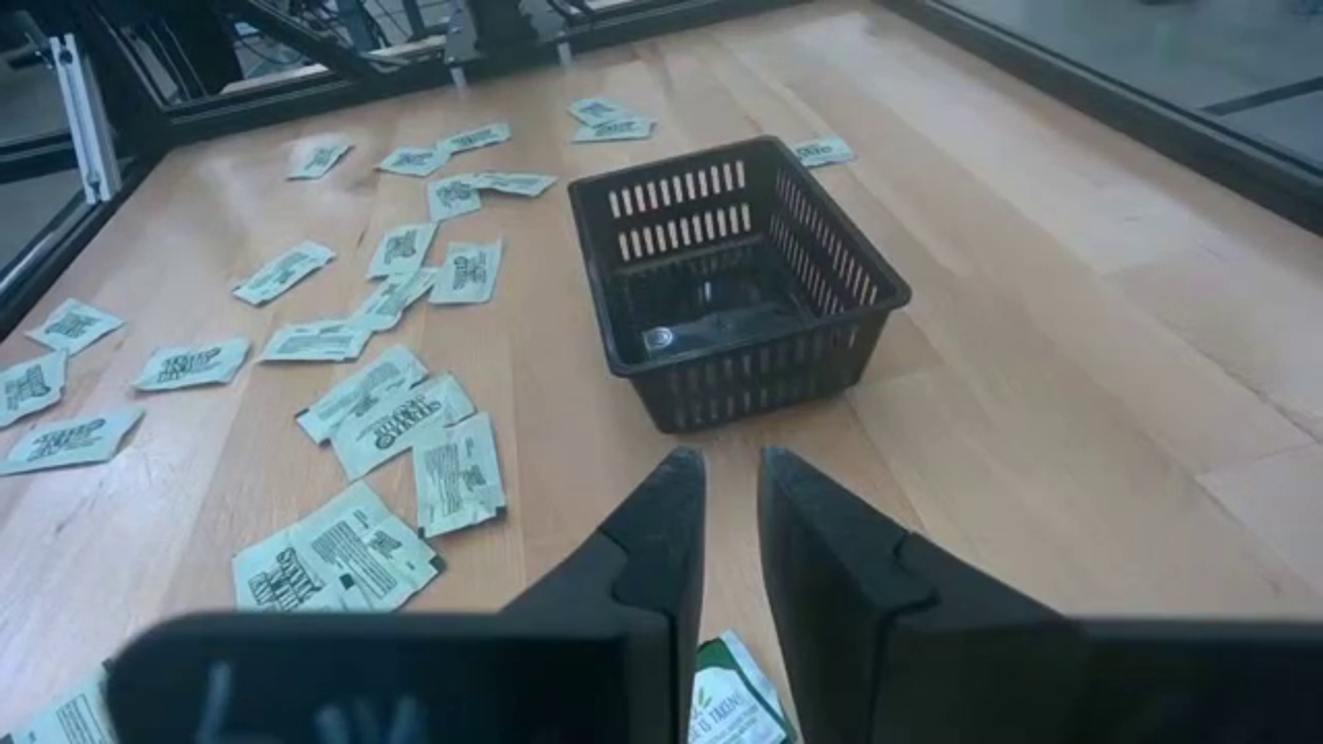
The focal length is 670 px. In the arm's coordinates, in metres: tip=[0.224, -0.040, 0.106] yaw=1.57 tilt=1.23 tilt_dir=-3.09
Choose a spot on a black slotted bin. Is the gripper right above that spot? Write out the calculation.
Black slotted bin: pixel (747, 288)
Going straight down, the gripper lands: below the image
Offset right in the image ~ 0.019 m
Offset up in the image ~ 0.222 m
Image right, in the arm's axes = (cos(yaw), sin(yaw)) = (cos(1.57), sin(1.57)) = (0.001, 1.000)
Image up, in the arm's axes = (-sin(yaw), cos(yaw)) = (-1.000, 0.001)
Move = offset right * image right + offset up * image up = 0.019 * (0.001, 1.000) + 0.222 * (-1.000, 0.001) = (-0.222, 0.019) m
Goal = tip + move = (0.224, -0.040) + (-0.222, 0.019) = (0.002, -0.021) m
Distance to move = sqrt((-0.222)**2 + 0.019**2) = 0.223 m
Lined up (within 0.02 m)? 0.223 >= 0.02, so no
